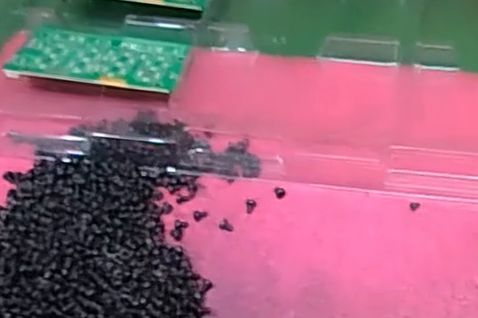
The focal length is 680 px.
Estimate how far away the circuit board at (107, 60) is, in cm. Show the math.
Endpoints: (17, 51), (181, 71)
Actual span ≈ 9.2 cm
Apparent span = √((181 − 17)² + (71 − 51)²) = 165 px
Depth = focal length × actual span / apparent span = 680 × 9.2 / 165 = 37.9 cm
